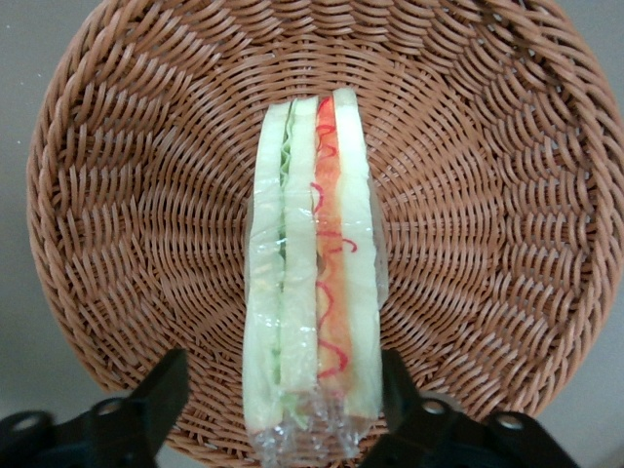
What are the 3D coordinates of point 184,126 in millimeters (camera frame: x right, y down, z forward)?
(-75, -65, 217)

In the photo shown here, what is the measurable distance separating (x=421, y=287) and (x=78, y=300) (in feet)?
0.65

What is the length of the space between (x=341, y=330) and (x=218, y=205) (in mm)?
129

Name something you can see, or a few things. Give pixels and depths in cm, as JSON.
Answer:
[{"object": "basket", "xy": [128, 215], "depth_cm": 22.5}, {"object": "sandwich", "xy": [312, 264], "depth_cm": 13.9}]

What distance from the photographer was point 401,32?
7.39 inches

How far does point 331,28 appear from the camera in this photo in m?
0.19

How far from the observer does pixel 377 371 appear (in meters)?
0.13

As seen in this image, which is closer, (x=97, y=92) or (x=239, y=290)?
(x=97, y=92)

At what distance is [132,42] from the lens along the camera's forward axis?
0.574ft

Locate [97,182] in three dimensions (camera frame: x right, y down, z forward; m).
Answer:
(-0.119, -0.031, 0.205)

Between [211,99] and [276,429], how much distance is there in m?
0.17

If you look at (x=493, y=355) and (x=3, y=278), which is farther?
(x=3, y=278)

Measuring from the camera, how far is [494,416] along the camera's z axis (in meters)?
0.10

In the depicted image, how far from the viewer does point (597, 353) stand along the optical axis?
0.25 metres

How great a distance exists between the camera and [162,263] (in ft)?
0.78

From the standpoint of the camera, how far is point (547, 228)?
0.643 feet

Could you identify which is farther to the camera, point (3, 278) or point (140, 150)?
point (3, 278)

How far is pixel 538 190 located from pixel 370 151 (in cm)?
9.0
